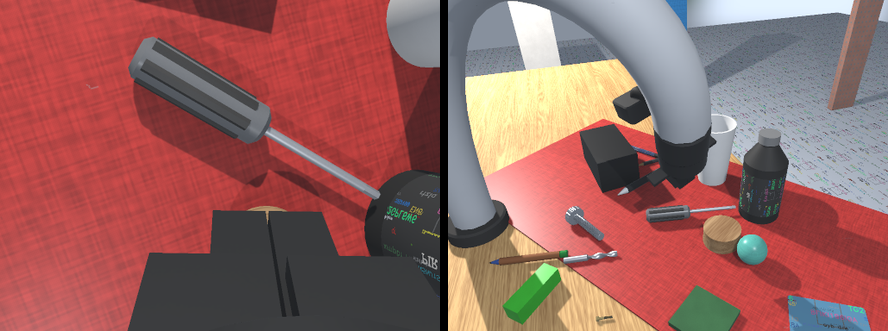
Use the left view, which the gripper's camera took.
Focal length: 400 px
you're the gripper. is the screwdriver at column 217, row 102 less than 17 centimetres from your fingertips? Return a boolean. true
